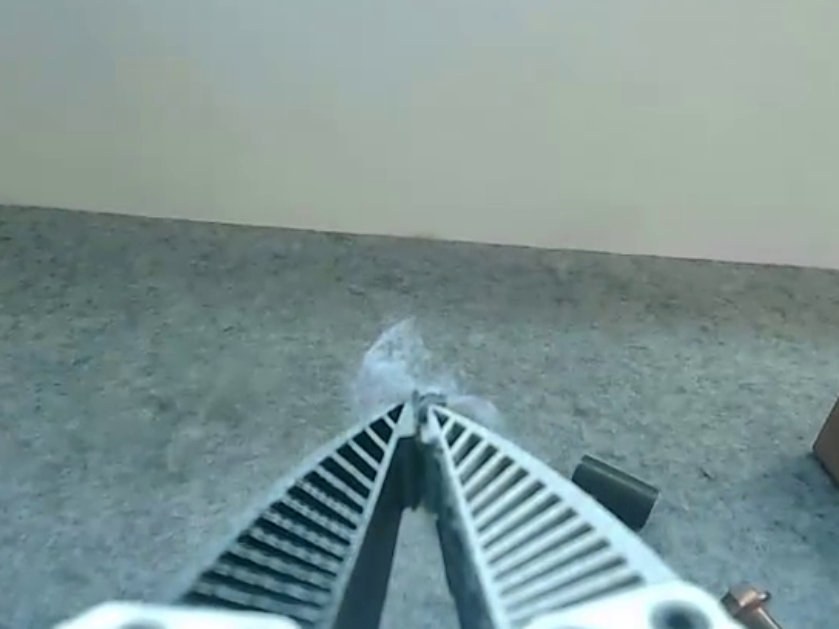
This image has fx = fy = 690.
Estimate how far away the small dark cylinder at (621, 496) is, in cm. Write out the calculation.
Real span ≈ 3.4 cm
Opposite edges: (574, 473), (650, 511)
Span in pixels = √((650 − 574)² + (511 − 473)²) = 85 px
Depth = focal length × real span / span in pixels = 690 × 3.4 / 85 = 27.6 cm
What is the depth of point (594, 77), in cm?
44.1
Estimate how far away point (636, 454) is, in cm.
33.1
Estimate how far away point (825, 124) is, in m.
0.467
